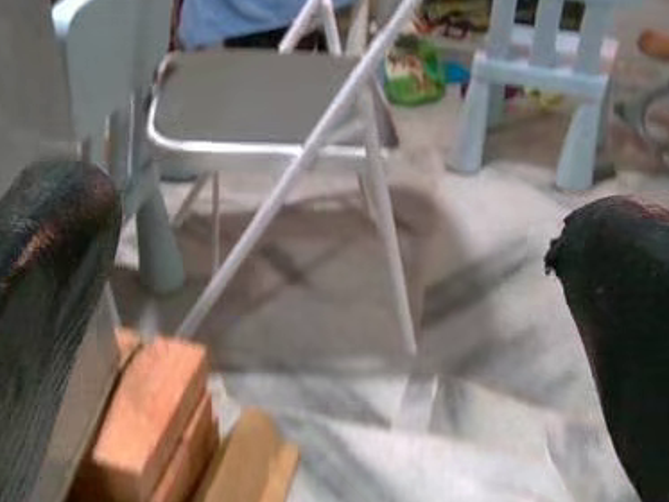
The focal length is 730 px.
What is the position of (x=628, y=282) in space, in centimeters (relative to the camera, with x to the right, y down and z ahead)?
(3.5, 0.4, 8.8)

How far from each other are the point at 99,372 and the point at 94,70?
1.179ft

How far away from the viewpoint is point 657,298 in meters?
0.083

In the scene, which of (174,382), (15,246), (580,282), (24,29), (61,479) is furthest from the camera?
(174,382)

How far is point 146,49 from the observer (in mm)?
989

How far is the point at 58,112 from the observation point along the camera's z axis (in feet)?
2.254

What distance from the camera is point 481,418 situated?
1.112 m

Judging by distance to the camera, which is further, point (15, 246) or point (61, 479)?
point (61, 479)

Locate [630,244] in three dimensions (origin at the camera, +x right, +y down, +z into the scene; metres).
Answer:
(0.035, -0.001, 0.089)

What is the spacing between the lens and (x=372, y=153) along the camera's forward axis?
0.973 m

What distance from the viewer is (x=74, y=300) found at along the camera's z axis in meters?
0.085

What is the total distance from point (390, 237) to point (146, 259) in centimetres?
42.6

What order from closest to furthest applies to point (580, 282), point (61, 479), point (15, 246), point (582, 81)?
point (15, 246) → point (580, 282) → point (61, 479) → point (582, 81)

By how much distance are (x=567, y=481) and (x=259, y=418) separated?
0.434 metres

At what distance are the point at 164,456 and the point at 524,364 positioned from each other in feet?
2.022

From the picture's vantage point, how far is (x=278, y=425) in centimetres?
106.9

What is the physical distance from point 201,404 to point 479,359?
0.483m

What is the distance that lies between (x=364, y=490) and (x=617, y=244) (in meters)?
0.966

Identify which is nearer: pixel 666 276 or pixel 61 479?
pixel 666 276

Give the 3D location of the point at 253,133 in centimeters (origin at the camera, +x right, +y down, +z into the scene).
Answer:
(-11.3, -16.4, 98.5)

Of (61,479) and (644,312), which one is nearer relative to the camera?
(644,312)

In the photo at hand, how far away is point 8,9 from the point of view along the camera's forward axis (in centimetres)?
57.5

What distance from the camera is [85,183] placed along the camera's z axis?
94 mm
